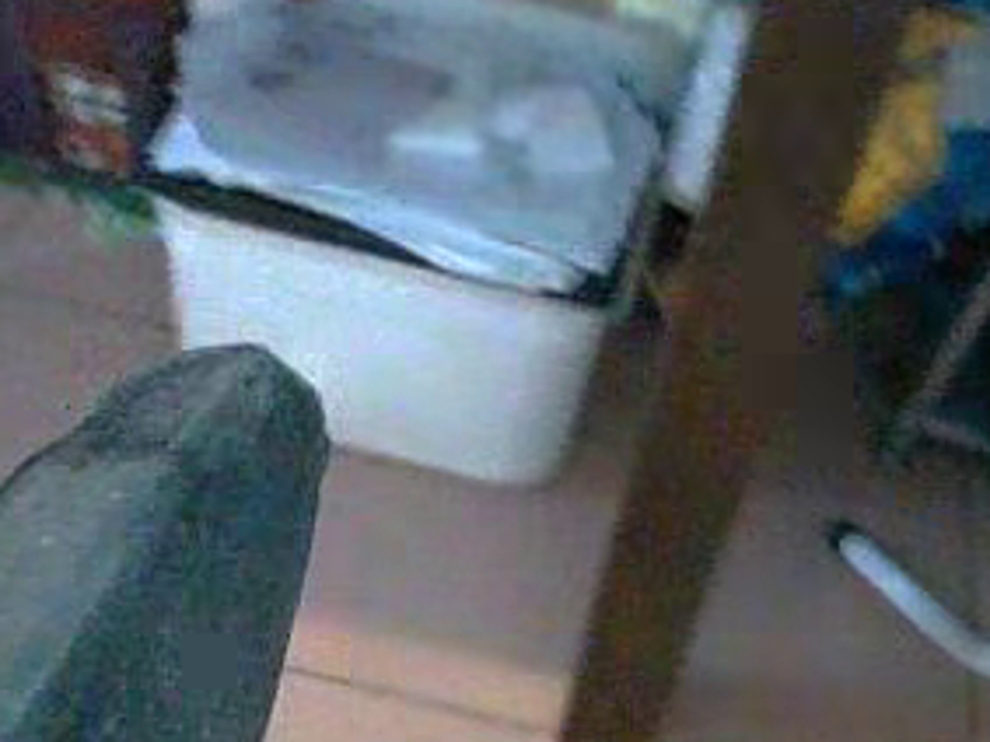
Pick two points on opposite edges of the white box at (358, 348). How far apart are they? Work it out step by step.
Real span ≈ 29.8 cm
Endpoints: (177, 304), (581, 402)
Span in pixels = √((581 − 177)² + (402 − 304)²) = 416 px
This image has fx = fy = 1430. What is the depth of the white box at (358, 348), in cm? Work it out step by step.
Depth = focal length × real span ÷ span in pixels = 1430 × 29.8 ÷ 416 = 102.4 cm
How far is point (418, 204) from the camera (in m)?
0.921
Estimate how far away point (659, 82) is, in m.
1.079
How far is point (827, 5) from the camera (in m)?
0.571
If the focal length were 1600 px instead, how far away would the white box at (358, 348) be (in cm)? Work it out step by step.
Depth = focal length × real span ÷ span in pixels = 1600 × 29.8 ÷ 416 = 114.6 cm
